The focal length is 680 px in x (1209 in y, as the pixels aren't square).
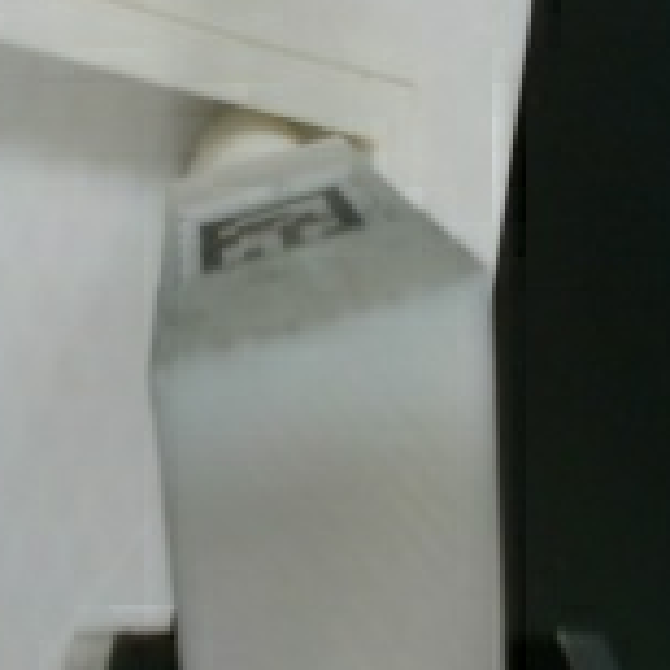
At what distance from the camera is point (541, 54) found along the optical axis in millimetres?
164

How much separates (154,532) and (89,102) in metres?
0.060

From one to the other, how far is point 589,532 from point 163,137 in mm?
125

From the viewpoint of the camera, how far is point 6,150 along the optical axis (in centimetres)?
14.5

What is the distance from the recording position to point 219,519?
6.3cm

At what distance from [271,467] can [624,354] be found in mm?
142

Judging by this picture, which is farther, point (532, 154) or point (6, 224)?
point (532, 154)

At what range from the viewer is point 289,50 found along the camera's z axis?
0.412 feet

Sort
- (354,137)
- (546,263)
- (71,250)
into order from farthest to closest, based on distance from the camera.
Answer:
(546,263) → (71,250) → (354,137)

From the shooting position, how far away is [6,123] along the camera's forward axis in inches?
5.68

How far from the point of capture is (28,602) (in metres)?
0.163

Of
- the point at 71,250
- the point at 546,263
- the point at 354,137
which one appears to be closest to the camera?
the point at 354,137

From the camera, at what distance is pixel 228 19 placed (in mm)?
123

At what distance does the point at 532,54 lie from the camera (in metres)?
0.164

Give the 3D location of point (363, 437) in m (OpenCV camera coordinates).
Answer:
(0.003, 0.005, 0.065)

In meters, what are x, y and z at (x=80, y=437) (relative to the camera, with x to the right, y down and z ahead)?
(-0.060, 0.014, 0.159)

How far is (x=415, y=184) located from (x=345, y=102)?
0.017m

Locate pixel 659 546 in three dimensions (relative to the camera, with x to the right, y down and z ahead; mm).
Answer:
(87, 32, 193)

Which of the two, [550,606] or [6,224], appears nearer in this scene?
[6,224]

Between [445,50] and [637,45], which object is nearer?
[445,50]

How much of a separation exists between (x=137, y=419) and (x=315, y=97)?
0.065 m

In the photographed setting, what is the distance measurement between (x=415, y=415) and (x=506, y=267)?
0.369ft

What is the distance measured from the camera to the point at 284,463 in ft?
0.209
